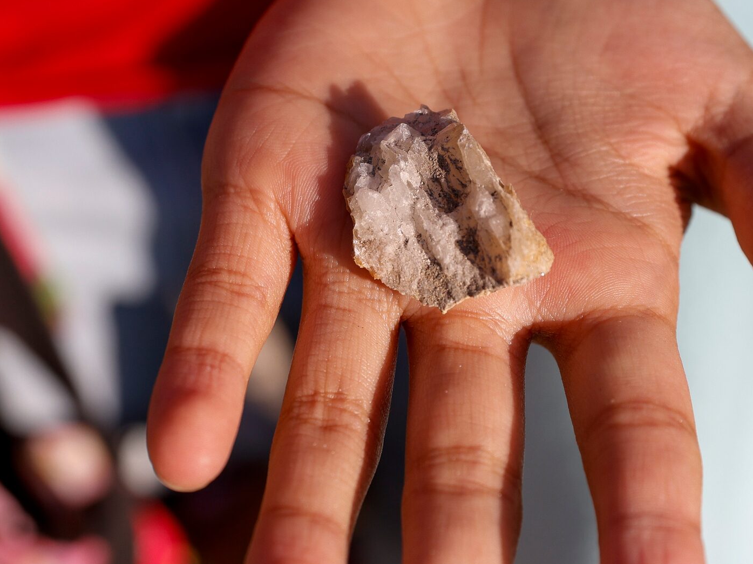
Has the surface at [461, 184] got more than 260 millimetres of space between it and the camera? Write 1 for yes and 0 for no. 0
Has the white rock fragment got more than 420 millimetres of space between it and the camera? Write 1 for yes and 0 for no. 0
Has the surface at [720, 287] got more than 300 millimetres of space between it and the camera? Write 1 for yes and 0 for no. 0
Has the surface at [607, 380] got more than 230 millimetres of space between it and the camera? Write 1 for yes and 0 for no. 0
Has the surface at [62, 159] got more than 120 millimetres of space between it and the camera? Write 1 for yes and 0 for no. 1
